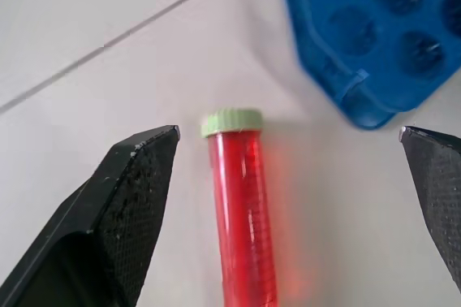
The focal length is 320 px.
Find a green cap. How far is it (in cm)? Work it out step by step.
Pixel: (230, 119)
Opposite edges: (202, 125), (261, 117)
Span in pixels = sqrt((261 - 202)^2 + (125 - 117)^2) = 60 px
Actual span ≈ 3.3 cm
Distance = focal length * actual span / span in pixels = 320 * 3.3 / 60 = 17.6 cm
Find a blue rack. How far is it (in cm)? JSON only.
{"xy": [381, 41], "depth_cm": 16.6}
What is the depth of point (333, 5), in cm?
17.0
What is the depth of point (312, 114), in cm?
20.4
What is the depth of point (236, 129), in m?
0.172
